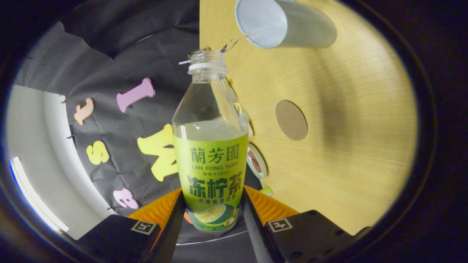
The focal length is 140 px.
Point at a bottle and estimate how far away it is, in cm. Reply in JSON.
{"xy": [210, 125], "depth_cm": 9.1}
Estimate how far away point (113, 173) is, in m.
0.761
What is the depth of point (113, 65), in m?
0.675
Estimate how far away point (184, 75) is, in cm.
73.9
